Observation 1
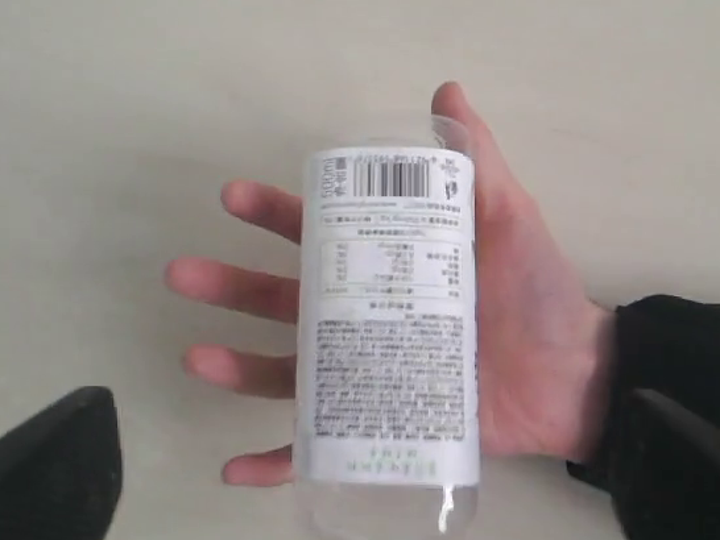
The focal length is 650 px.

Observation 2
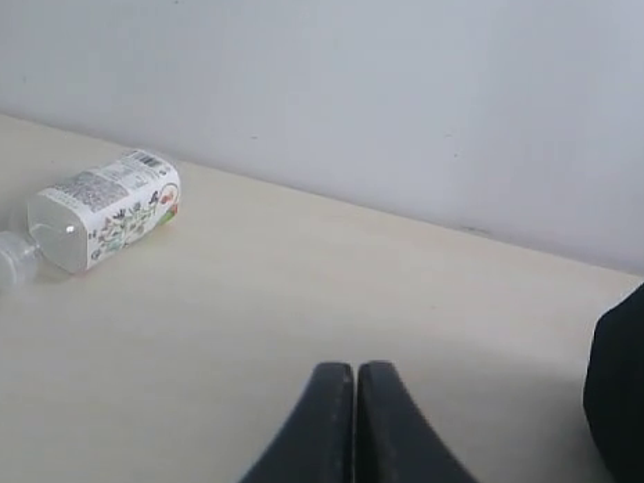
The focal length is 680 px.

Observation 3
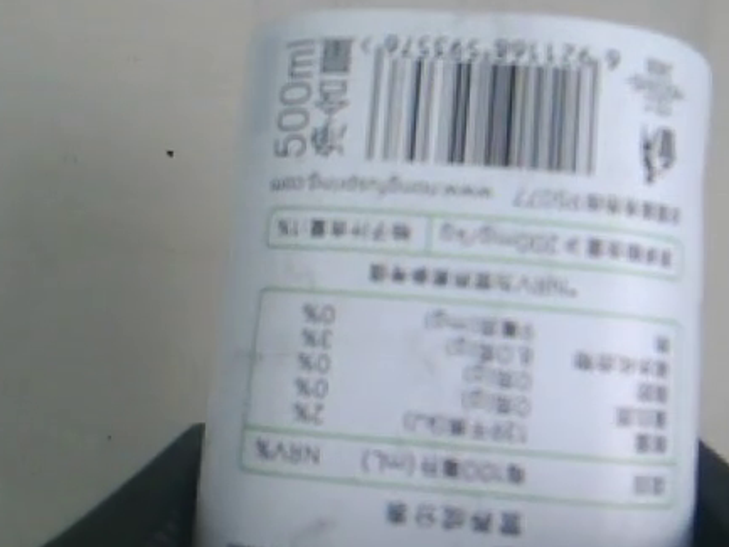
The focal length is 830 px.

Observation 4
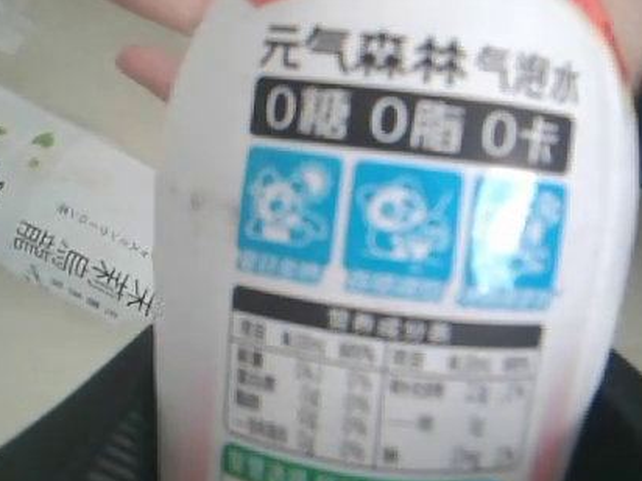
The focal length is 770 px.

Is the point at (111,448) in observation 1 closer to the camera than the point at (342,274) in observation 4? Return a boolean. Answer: false
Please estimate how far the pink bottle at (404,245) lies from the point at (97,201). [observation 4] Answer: 22.1cm
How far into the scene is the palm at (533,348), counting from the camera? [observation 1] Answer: 22.2cm
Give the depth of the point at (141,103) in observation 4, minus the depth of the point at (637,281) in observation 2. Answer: -38.1cm
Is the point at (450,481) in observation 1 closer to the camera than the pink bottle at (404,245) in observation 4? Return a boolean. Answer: false
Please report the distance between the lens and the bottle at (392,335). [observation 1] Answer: 16.1cm
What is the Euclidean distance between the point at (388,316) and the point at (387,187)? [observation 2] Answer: 18.7cm
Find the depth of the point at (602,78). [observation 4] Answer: 8.6cm
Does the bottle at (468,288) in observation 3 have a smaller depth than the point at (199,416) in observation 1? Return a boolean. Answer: true
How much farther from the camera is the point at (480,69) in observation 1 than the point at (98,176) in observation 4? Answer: 4.9cm
